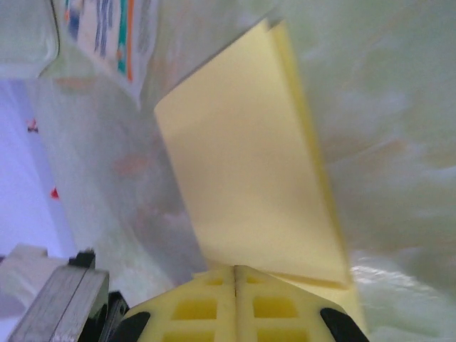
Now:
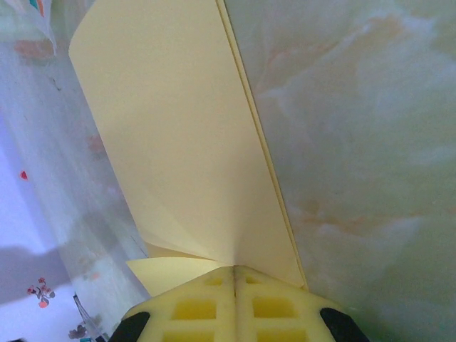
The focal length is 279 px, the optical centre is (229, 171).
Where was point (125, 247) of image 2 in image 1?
[172, 264]
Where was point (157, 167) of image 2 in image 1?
[224, 202]
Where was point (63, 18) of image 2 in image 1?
[148, 85]
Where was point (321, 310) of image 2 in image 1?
on the gripper
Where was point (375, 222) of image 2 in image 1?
[391, 250]
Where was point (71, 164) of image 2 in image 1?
[124, 191]
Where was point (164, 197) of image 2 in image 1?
[227, 225]
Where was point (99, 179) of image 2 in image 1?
[155, 206]
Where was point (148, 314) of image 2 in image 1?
on the gripper
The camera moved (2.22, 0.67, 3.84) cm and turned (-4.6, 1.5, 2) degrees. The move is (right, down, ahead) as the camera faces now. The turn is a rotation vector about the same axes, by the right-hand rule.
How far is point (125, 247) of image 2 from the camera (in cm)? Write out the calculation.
Same point in image 1: (172, 264)
Lens distortion: small
Corrected for the turn = (172, 264) rotated by (4.6, -1.5, -2) degrees = (169, 242)
Shift in x = 169 - 125 = 44 px
Pixels from centre = 169 - 229 = -60 px
Depth = (focal length × move right - pixels from centre × move ahead) / shift = (279 × 2.22 - (-60) × 3.84) / 44 = (619.38 - (-230.4)) / 44 = 849.78 / 44 = 19.3 cm
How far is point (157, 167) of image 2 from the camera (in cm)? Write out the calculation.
Same point in image 1: (224, 202)
Lens distortion: small
Corrected for the turn = (224, 202) rotated by (4.6, -1.5, -2) degrees = (217, 180)
Shift in x = 217 - 157 = 60 px
Pixels from centre = 217 - 229 = -12 px
Depth = (focal length × move right - pixels from centre × move ahead) / shift = (279 × 2.22 - (-12) × 3.84) / 60 = (619.38 - (-46.08)) / 60 = 665.46 / 60 = 11.1 cm
